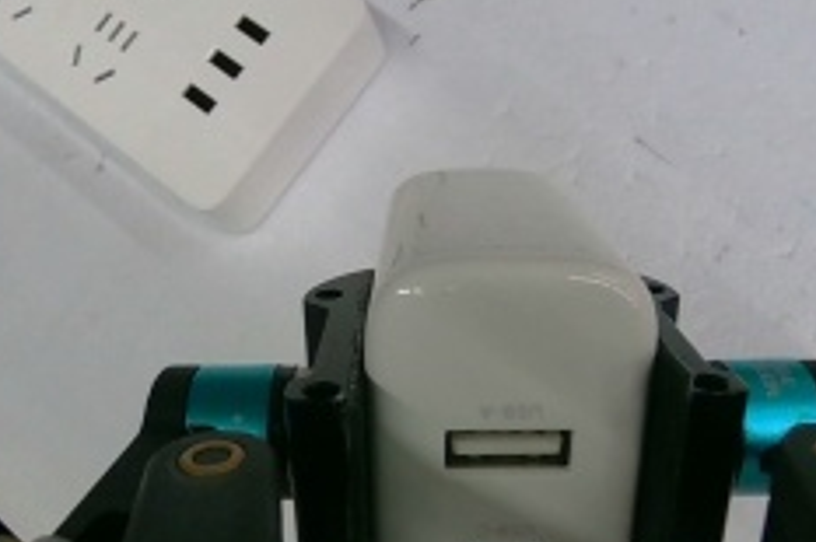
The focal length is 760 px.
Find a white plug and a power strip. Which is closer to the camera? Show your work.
White plug: at (509, 330), depth ~ 8.4 cm
Power strip: at (201, 47), depth ~ 24.8 cm
Compare the depths: 8.4 < 24.8
Closer to the camera: white plug
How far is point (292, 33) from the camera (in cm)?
24.2
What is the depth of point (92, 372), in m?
0.271
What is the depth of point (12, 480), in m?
0.271
